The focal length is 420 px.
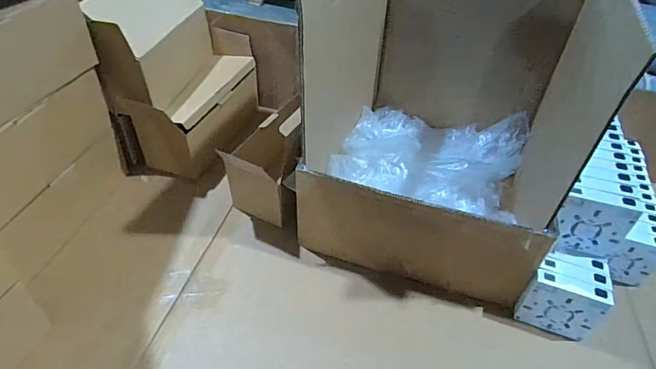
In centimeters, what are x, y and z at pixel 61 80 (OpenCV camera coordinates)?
(-30.5, -12.2, 50.5)

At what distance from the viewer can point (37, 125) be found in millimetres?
491

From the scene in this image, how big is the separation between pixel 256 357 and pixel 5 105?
37.1 cm

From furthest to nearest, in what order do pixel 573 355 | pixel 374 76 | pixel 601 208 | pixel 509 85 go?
pixel 374 76
pixel 509 85
pixel 573 355
pixel 601 208

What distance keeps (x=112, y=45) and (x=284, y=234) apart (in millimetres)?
334

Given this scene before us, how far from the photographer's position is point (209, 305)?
1.774ft

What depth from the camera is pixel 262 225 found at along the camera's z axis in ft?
2.054

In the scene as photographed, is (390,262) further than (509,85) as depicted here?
No

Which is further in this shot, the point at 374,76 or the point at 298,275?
the point at 374,76

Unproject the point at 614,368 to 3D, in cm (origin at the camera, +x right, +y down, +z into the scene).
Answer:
(34.9, 22.3, 49.2)

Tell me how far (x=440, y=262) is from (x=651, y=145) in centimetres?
67.7

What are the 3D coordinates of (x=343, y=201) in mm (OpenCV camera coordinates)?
(20, 20, 505)

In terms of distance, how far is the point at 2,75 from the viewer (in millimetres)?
436

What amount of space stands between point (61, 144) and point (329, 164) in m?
0.326

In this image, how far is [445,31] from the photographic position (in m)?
0.636

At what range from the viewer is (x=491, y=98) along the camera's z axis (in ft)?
2.143

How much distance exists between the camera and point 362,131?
0.646m

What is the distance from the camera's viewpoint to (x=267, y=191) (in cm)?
58.0

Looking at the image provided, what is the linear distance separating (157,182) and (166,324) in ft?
0.792

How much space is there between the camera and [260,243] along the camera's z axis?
1.994 feet

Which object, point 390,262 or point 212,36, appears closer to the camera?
point 390,262

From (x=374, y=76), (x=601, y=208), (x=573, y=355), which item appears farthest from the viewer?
(x=374, y=76)

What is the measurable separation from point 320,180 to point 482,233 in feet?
0.651
